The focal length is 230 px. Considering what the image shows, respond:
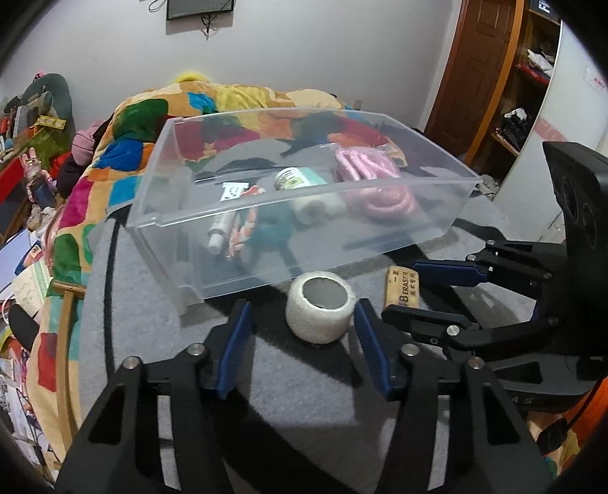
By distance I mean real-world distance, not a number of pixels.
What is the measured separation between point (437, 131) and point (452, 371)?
8.207ft

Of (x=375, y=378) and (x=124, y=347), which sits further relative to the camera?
(x=124, y=347)

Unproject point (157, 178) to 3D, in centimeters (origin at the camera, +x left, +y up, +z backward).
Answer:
(8.6, 3.9, -11.3)

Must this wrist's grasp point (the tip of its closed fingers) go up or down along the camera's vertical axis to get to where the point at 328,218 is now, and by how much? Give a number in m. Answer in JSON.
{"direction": "up", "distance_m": 0.049}

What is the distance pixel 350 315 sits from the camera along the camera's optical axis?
121 millimetres

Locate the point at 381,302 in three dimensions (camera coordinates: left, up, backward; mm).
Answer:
(-54, -40, -153)

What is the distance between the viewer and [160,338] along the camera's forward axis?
0.117 meters

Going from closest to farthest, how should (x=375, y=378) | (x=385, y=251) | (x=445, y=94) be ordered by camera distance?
(x=375, y=378) → (x=385, y=251) → (x=445, y=94)

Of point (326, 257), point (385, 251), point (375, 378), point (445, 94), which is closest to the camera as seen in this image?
point (375, 378)

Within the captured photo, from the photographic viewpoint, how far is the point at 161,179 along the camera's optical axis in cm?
12.2

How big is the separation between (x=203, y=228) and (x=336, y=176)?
0.188 m

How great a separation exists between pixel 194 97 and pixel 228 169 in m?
0.517

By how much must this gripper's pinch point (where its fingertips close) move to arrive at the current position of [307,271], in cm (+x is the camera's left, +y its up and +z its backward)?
(-0.3, 1.7, -2.8)

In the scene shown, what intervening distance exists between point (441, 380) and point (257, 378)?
0.094 m

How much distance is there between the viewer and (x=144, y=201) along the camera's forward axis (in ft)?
0.287

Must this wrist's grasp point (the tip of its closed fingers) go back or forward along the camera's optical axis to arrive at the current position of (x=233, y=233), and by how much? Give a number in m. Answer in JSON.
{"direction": "back", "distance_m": 0.025}

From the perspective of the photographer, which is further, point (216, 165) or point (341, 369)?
point (216, 165)

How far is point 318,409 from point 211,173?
23.1 centimetres

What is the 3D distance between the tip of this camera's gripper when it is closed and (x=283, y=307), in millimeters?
19

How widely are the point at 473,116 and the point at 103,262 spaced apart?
234.1 centimetres

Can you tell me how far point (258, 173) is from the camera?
24.6 cm

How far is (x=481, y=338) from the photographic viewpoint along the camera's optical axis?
3.20 inches

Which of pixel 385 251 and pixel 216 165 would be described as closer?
pixel 385 251

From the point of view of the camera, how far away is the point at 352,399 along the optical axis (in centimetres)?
10.8

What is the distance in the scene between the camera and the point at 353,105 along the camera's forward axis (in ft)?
5.542

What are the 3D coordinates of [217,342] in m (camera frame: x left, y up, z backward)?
(0.035, -0.039, -0.084)

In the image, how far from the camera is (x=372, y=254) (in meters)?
0.177
